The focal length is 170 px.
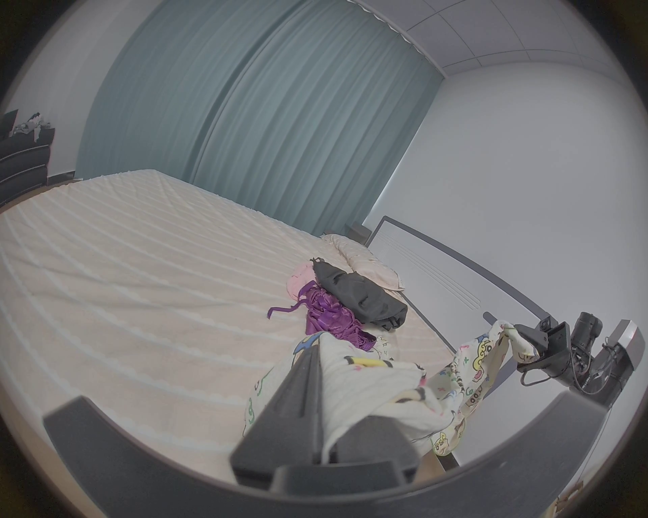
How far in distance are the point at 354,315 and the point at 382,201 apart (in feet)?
5.058

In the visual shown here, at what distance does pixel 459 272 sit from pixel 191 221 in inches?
54.00

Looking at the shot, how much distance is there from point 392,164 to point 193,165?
1.937 meters

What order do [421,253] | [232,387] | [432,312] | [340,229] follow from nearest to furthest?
[232,387] → [432,312] → [421,253] → [340,229]

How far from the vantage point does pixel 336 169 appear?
1.550 metres

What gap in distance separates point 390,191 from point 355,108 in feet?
2.928

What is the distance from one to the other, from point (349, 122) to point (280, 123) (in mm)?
631

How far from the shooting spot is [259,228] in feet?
3.211

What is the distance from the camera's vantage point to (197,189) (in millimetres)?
1009

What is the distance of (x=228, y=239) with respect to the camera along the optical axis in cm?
66.6

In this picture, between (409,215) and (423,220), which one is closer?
(423,220)

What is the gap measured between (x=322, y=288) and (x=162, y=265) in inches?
18.74

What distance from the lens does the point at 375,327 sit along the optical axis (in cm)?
62.4

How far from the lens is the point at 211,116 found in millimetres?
1030

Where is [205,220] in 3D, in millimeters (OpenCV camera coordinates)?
(-536, -172, 691)

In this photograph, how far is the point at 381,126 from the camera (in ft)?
4.767

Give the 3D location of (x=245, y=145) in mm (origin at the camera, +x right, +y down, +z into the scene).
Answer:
(-654, -949, 1240)

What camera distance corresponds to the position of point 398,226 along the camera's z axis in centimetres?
140.2

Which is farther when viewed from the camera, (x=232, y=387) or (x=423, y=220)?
(x=423, y=220)

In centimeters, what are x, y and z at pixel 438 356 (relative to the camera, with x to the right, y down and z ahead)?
(52.8, 45.1, 64.8)

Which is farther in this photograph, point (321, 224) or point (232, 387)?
point (321, 224)

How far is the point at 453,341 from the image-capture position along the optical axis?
0.740 meters

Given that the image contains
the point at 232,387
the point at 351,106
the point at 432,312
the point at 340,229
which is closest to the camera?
the point at 232,387
